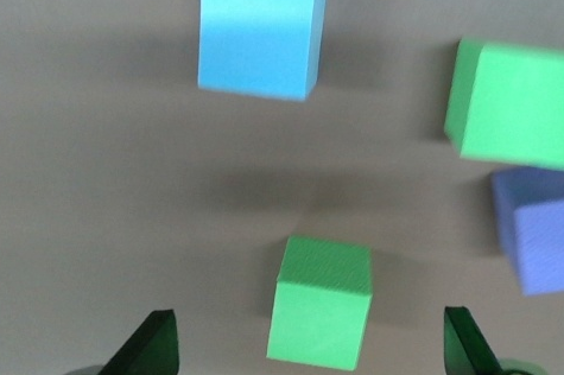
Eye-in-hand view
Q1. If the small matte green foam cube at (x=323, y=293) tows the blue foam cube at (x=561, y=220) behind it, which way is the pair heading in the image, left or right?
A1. Left.

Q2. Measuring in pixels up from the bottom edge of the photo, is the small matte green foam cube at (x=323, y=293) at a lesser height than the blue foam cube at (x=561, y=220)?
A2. Yes.

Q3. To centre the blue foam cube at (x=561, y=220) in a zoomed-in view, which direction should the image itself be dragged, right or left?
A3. Left.

